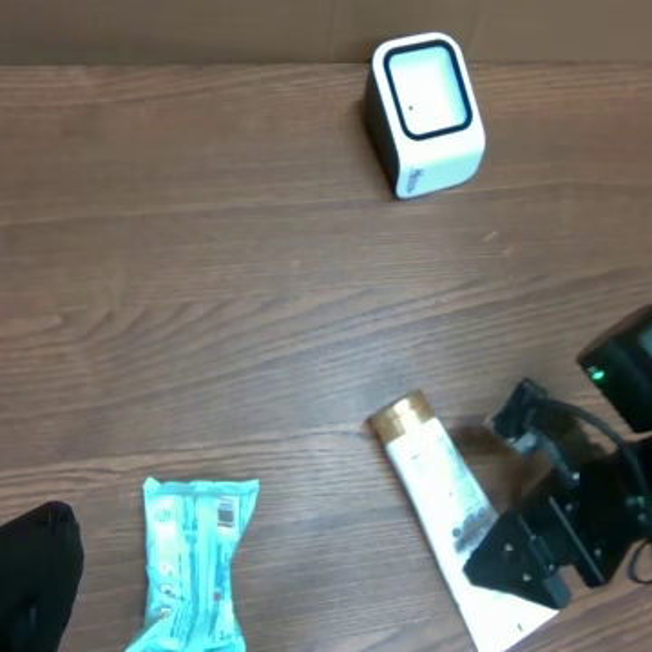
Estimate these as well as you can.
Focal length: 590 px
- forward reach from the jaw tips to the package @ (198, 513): 0.26 m
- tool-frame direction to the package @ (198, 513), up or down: down
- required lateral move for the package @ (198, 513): left
